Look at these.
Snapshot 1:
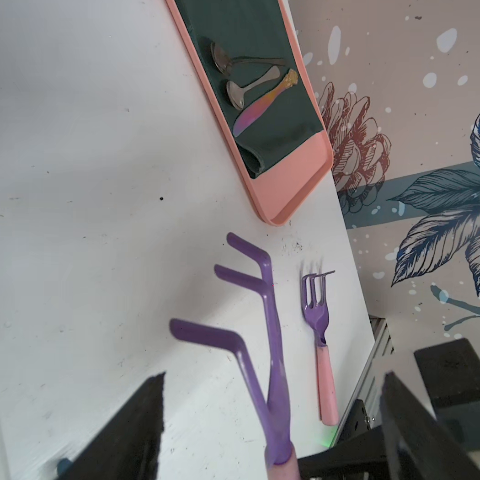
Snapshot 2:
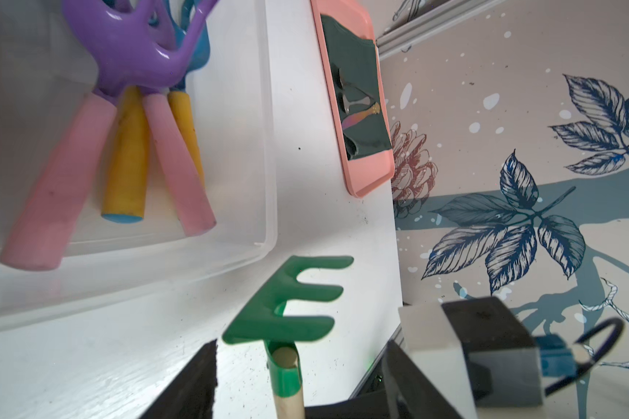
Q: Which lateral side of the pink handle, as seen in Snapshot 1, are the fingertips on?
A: Left.
